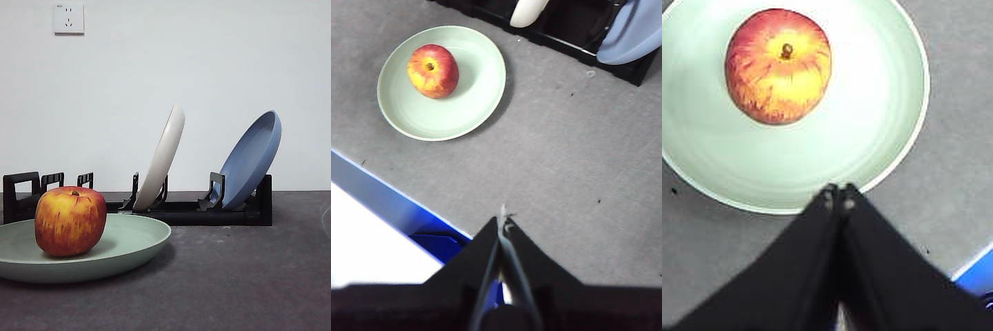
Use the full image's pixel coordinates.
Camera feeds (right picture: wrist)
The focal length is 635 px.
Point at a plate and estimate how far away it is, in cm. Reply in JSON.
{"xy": [870, 88], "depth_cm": 45.8}
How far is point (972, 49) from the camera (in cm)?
48.7
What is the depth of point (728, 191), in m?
0.412
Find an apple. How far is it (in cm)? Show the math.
Position in the image: (780, 65)
Edges: (778, 9), (778, 124)
Size in pixels = 124 − 9 = 115 px
Actual size ≈ 7.5 cm
Depth = focal length × actual size ÷ size in pixels = 635 × 7.5 ÷ 115 = 41.4 cm
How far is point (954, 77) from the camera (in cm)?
47.5
